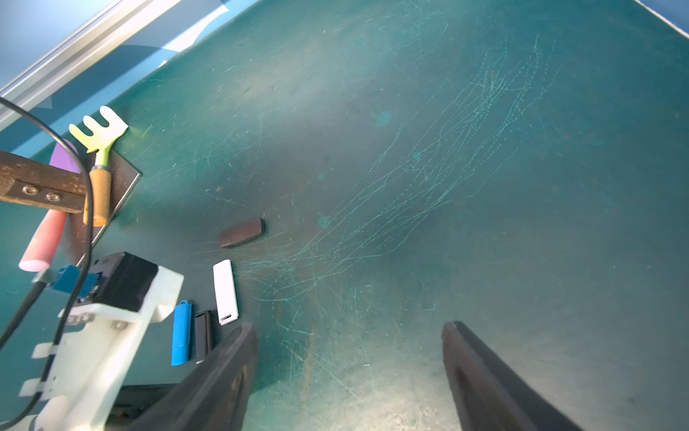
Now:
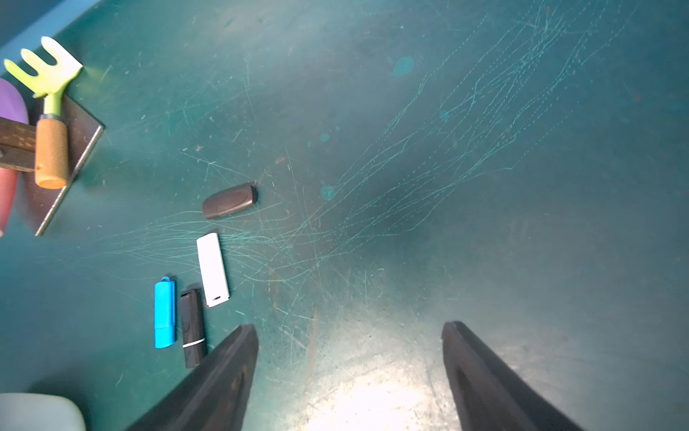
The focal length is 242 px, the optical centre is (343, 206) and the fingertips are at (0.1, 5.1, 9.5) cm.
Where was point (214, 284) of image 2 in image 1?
[226, 305]
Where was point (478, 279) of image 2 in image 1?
[450, 292]
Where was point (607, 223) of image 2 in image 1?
[554, 239]
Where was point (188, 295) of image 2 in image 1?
[203, 316]
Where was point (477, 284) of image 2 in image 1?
[450, 296]
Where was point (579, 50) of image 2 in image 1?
[519, 102]
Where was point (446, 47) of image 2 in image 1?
[416, 103]
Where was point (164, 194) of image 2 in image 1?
[187, 228]
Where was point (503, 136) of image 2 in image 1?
[464, 170]
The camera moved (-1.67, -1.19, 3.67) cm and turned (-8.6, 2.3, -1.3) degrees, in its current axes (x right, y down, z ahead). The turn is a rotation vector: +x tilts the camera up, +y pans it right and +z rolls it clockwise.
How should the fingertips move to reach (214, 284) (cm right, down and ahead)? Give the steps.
Same point in image 1: (226, 305)
Lens distortion: small, but non-square pixels can throw off triangulation
Estimated depth ≈ 21.5 cm
Right of the camera ≈ -11.5 cm
Down from the camera ≈ 6.5 cm
From the fingertips = (right, down, depth) − fingertips = (-11.5, 6.5, 21.5) − (0.1, 5.1, 9.5) = (-11.6, 1.4, 12.0) cm
Is that point where the fingertips would close? no
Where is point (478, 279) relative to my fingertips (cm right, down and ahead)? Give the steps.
Same point in image 1: (450, 292)
Lens distortion: small
With the camera's turn undone = (450, 292) rotated by (8.6, -2.3, 1.3) degrees = (433, 254)
Shift in x = 433 − 478 = -45 px
Pixels from centre = 433 − 343 = 90 px
Depth = (focal length × move right − pixels from centre × move ahead) ÷ shift = (242 × (-1.67) − 90 × 3.67) ÷ (-45) = (-404.14 − 330.3) ÷ (-45) = -734.44 ÷ (-45) = 16.3 cm
Right of the camera ≈ 9.1 cm
Down from the camera ≈ 4.6 cm
From the fingertips = (right, down, depth) − fingertips = (9.1, 4.6, 16.3) − (0.1, 5.1, 9.5) = (9.0, -0.5, 6.8) cm
Is that point where the fingertips would close? no
